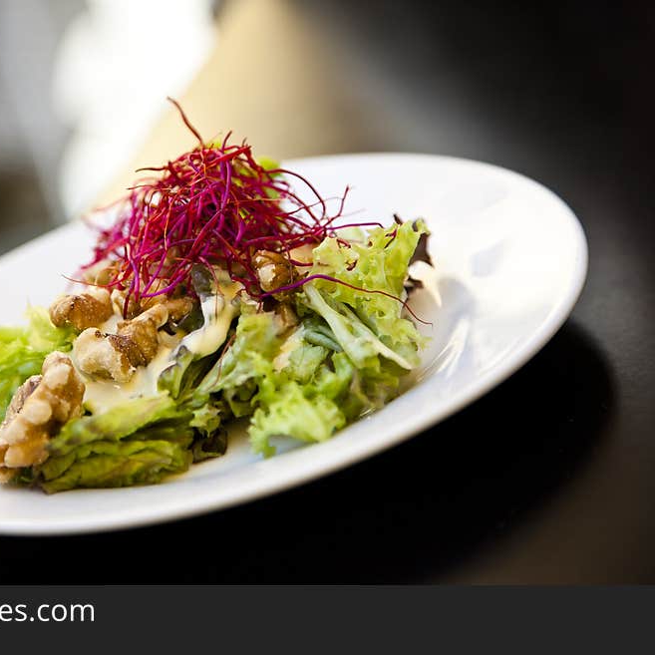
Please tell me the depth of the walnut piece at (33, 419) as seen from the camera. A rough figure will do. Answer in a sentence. That's 44 centimeters.
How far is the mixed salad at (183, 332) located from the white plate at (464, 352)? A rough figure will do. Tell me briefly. approx 10 centimeters
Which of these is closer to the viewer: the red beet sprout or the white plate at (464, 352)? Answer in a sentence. The white plate is nearer.
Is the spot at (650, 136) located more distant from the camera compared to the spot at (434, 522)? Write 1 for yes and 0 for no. 1
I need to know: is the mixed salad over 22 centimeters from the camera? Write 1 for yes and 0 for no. 1
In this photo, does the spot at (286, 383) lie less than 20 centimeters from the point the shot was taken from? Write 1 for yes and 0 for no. 0
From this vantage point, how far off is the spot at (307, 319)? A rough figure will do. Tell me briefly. Estimated at 48 centimeters.
